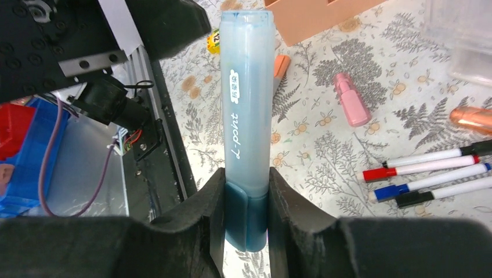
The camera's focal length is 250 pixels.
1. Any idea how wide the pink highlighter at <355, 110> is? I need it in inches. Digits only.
1.0
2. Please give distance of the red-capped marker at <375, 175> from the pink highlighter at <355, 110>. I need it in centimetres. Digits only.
8.7
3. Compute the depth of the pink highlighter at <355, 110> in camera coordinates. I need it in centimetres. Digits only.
31.6
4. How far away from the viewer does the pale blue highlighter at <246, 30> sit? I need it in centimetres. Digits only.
8.8
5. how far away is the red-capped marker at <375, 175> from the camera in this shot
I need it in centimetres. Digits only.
27.6
